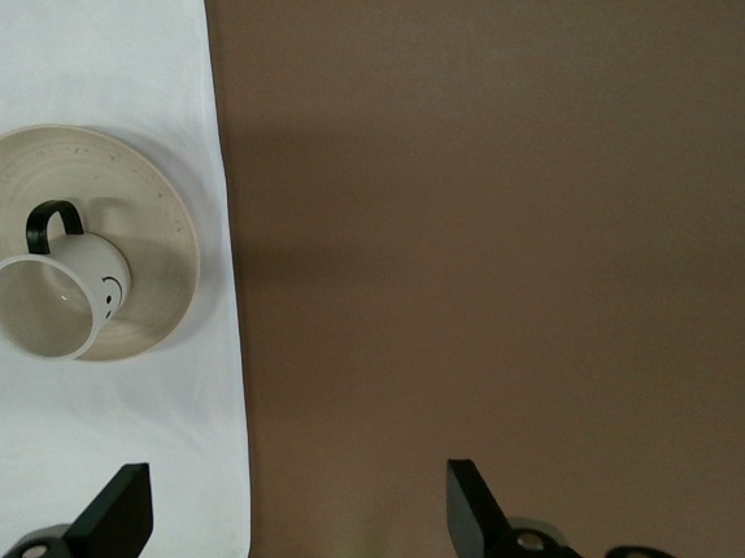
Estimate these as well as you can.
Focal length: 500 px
Say whether the cup is less than 20 centimetres from the pincer tips. (yes/no) no
